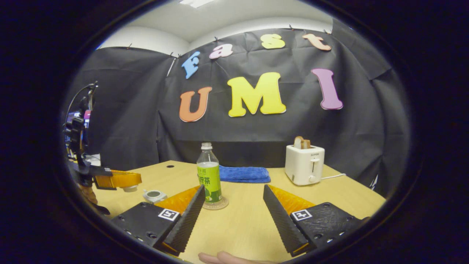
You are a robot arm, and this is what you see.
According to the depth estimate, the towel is 49 cm from the camera.
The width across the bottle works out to 6 cm.
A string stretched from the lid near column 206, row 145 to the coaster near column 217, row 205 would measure 19 cm.
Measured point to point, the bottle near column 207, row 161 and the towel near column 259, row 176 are 29 cm apart.
